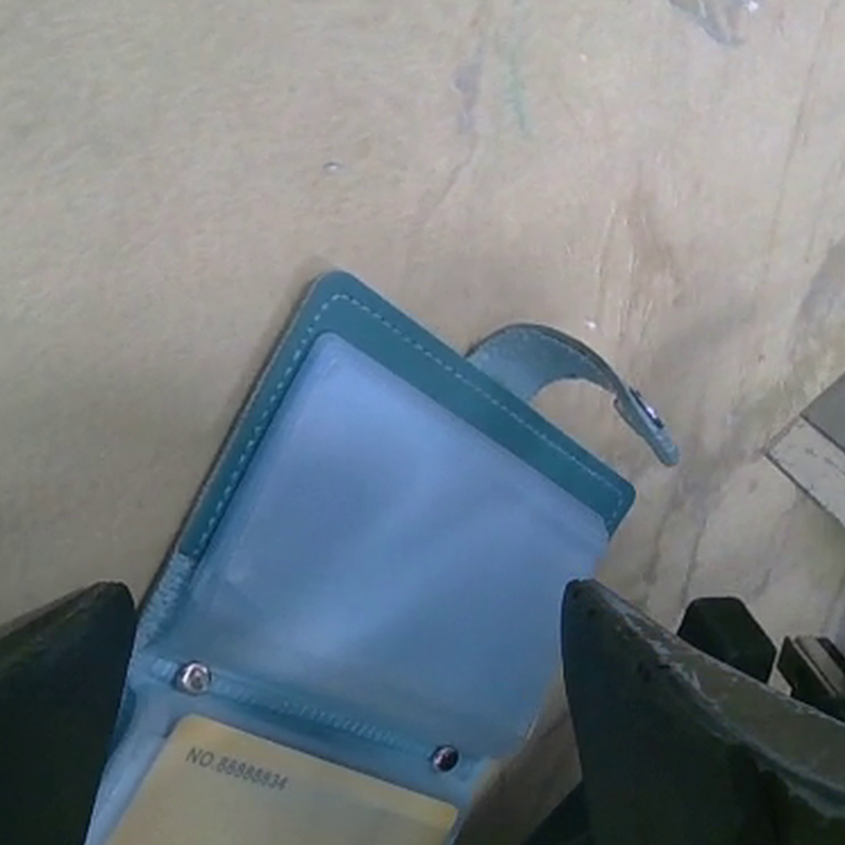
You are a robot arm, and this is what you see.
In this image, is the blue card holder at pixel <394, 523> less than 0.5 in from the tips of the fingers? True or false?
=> False
